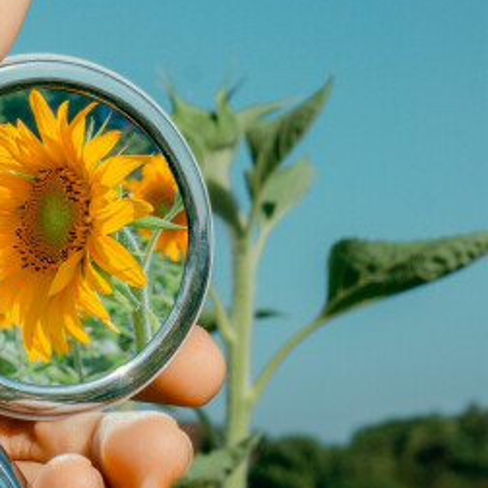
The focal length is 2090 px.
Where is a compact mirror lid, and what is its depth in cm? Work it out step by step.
Pixel: (47, 239)
Opposite edges: (20, 413), (78, 61)
Span in the image = √((78 - 20)² + (413 - 61)²) = 357 px
Physical span ≈ 7.0 cm
Depth = focal length · physical span / span in the image = 2090 · 7.0 / 357 = 41.0 cm
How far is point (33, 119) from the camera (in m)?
0.407
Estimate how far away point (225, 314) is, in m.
0.463
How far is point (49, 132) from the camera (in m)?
0.408
